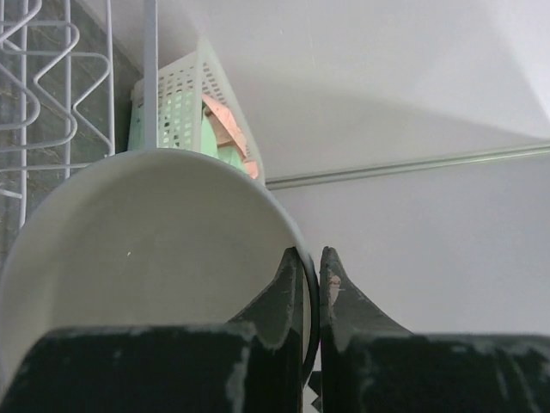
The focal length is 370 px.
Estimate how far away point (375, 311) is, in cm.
8.4
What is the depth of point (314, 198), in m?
1.07
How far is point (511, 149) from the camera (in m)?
1.04
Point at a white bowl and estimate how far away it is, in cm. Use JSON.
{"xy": [153, 241], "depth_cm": 16.2}
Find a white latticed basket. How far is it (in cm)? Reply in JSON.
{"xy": [197, 69], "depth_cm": 41.5}
